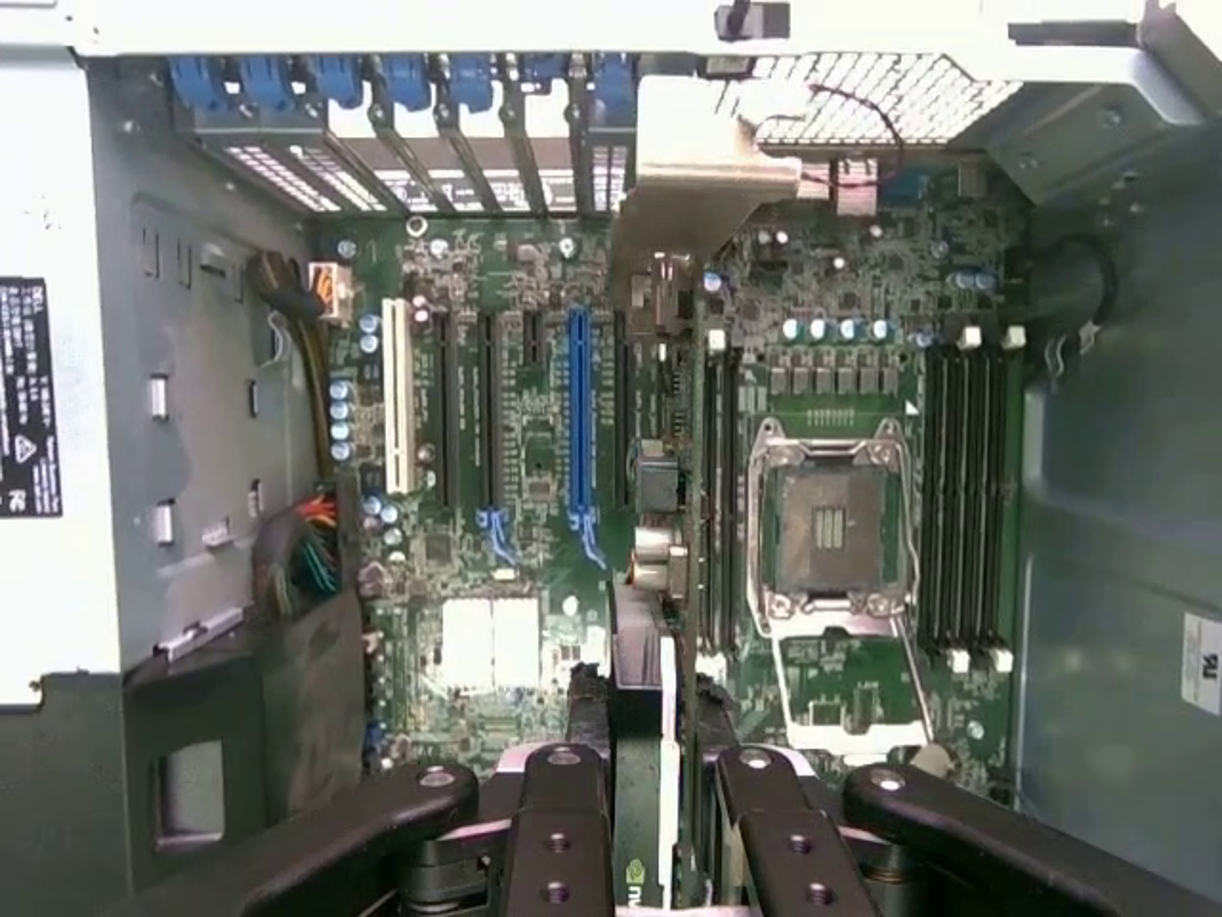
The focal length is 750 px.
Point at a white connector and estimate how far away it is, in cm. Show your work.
Position in the image: (396, 314)
Opposite edges: (398, 300), (398, 493)
Size in pixels = 493 - 300 = 193 px
Physical size ≈ 8.5 cm
Distance = focal length × physical size / size in pixels = 750 × 8.5 / 193 = 33.0 cm
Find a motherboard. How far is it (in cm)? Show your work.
Position in the image: (821, 430)
Opposite edges: (356, 470), (1014, 481)
Size in pixels = √((1014 - 356)² + (481 - 470)²) = 658 px
Physical size ≈ 30.7 cm
Distance = focal length × physical size / size in pixels = 750 × 30.7 / 658 = 35.0 cm
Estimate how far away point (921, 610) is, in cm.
35.3
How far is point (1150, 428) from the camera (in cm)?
26.7
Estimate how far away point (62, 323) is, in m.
0.198
